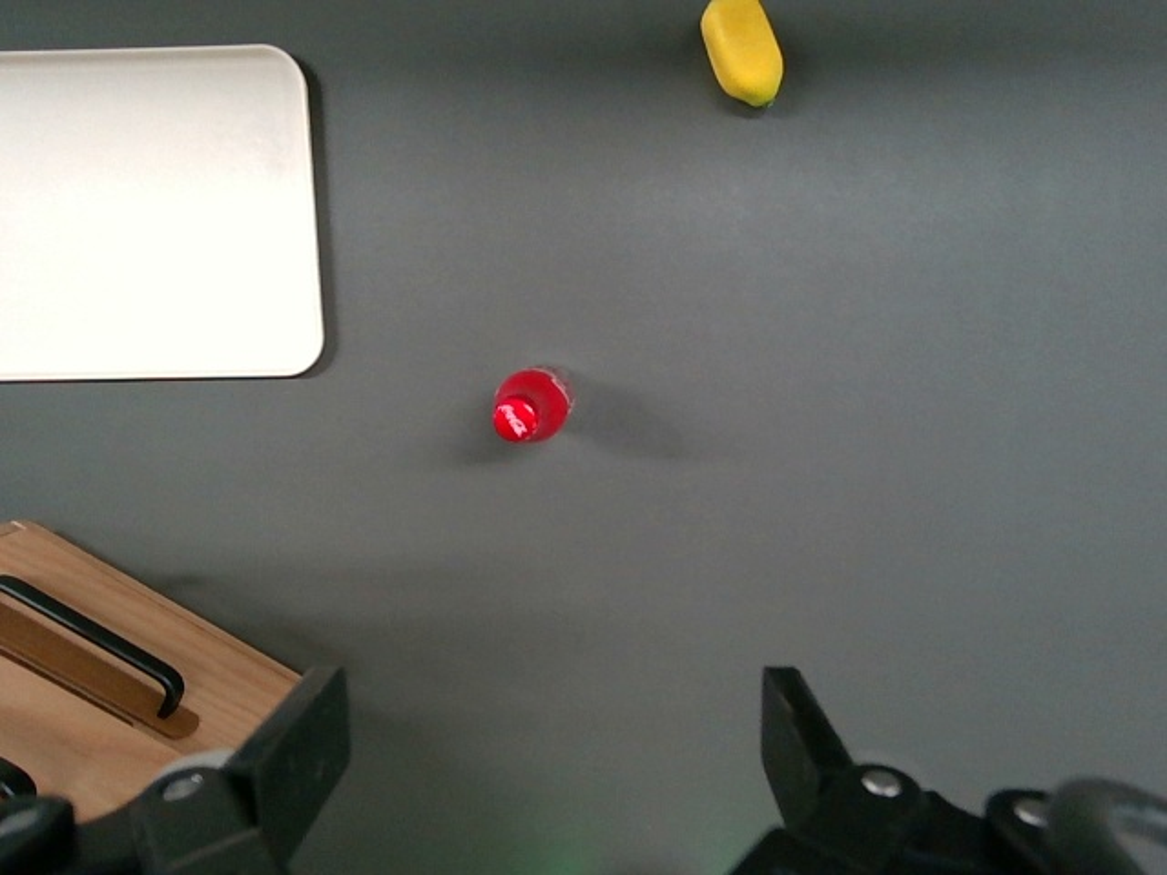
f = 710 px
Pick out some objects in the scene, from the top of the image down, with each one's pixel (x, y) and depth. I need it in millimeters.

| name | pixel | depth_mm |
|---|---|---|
| yellow banana | [741, 44] | 539 |
| white tray | [157, 206] | 598 |
| red bottle | [531, 405] | 466 |
| wooden drawer box | [88, 728] | 476 |

